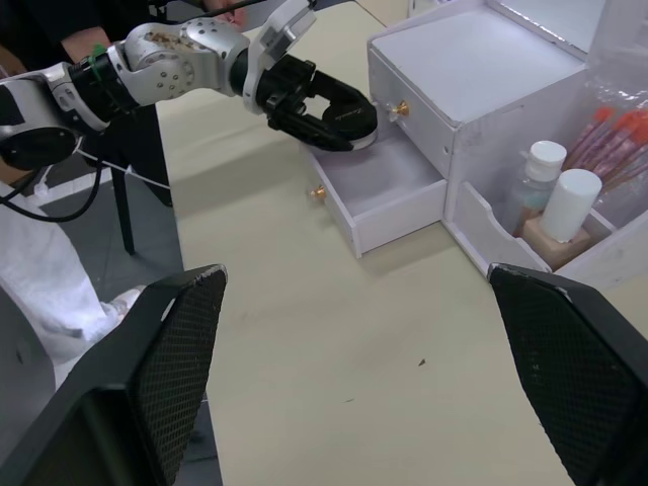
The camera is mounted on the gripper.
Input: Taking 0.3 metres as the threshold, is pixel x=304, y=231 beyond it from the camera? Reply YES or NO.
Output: YES
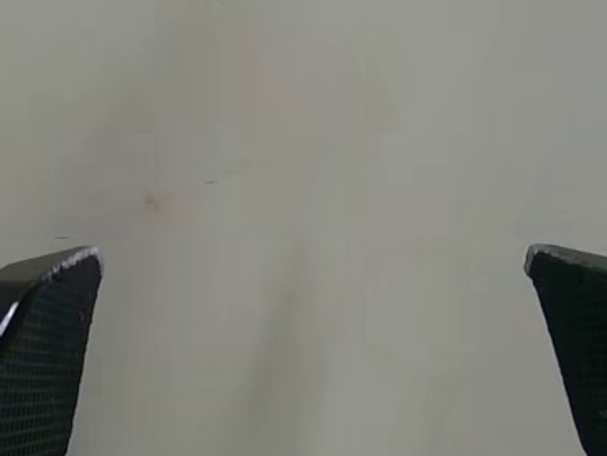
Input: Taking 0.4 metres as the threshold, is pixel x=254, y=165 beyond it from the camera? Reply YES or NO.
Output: NO
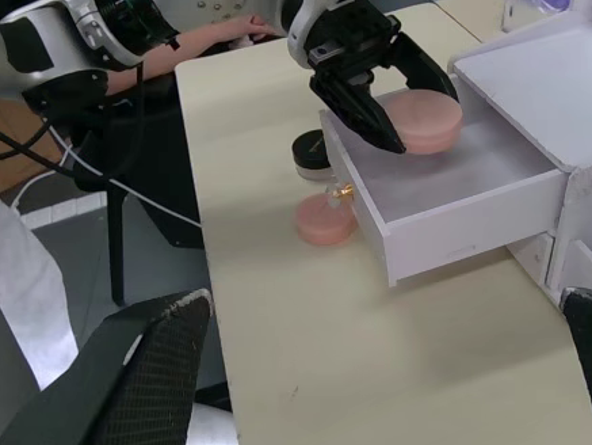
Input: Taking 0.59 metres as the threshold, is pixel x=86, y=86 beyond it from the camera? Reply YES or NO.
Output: NO
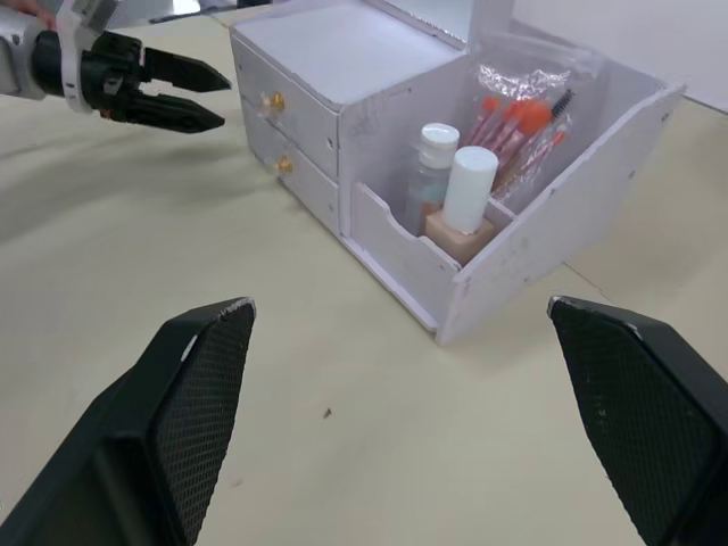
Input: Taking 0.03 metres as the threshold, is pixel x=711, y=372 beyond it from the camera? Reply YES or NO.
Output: YES
